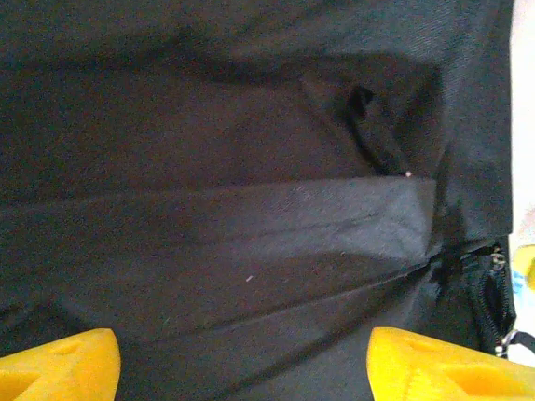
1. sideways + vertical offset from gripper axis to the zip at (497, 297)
right 156 mm / down 75 mm
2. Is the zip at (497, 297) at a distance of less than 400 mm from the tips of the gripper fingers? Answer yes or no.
yes
